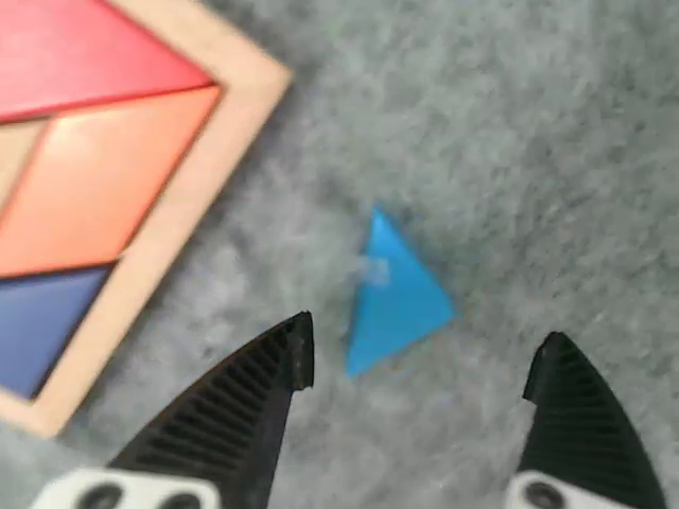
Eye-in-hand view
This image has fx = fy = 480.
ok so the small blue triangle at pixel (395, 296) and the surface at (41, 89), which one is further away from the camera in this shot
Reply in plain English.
The small blue triangle at pixel (395, 296) is deeper.

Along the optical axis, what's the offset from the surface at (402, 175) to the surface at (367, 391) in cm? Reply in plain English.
2.5 cm more distance.

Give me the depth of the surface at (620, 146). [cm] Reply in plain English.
Around 11.6 cm.

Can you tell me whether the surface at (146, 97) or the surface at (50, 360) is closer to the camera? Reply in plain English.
The surface at (146, 97) is nearer the lens.

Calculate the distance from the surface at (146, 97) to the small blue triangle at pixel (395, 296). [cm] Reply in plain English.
My estimate is 7.4 cm.

